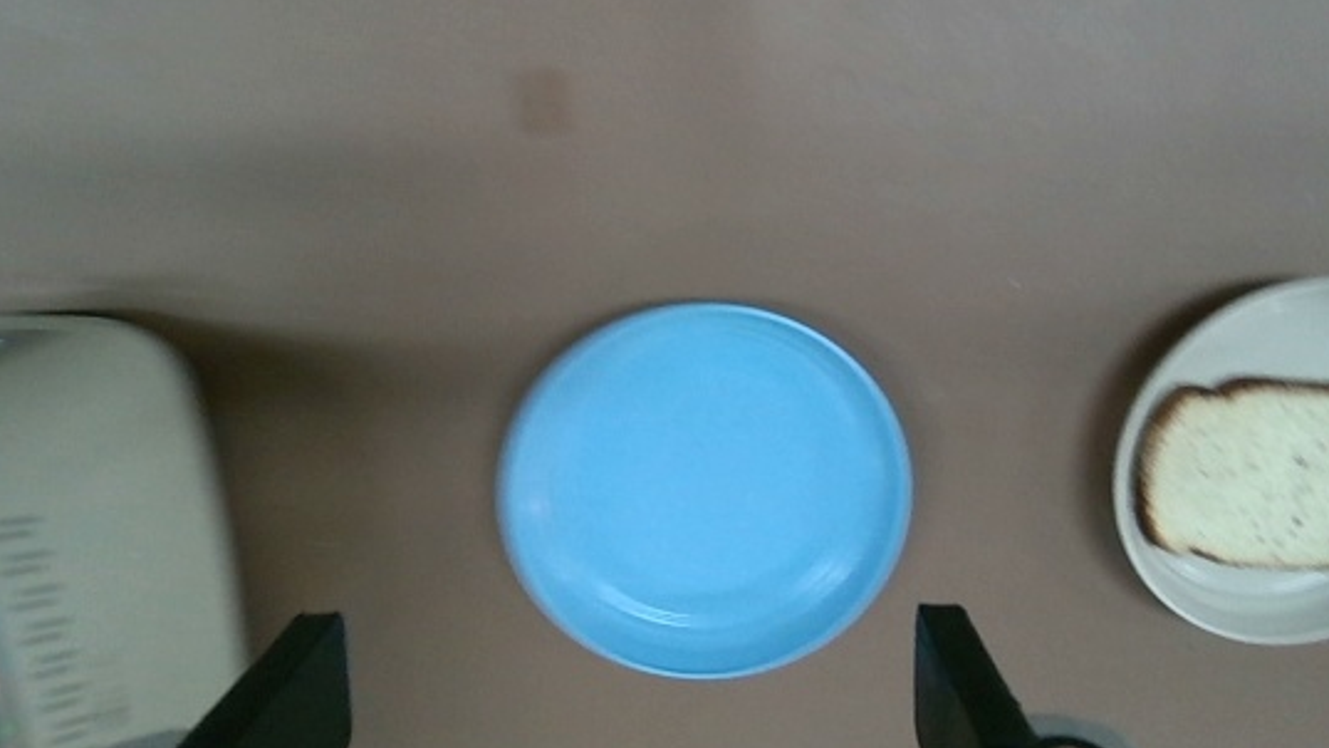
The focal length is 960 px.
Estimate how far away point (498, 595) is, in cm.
50.0
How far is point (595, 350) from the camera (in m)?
0.455
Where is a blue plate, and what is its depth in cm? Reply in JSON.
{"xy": [704, 479], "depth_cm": 48.5}
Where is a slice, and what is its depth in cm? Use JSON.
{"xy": [1260, 474], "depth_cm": 49.0}
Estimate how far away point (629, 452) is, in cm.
47.9
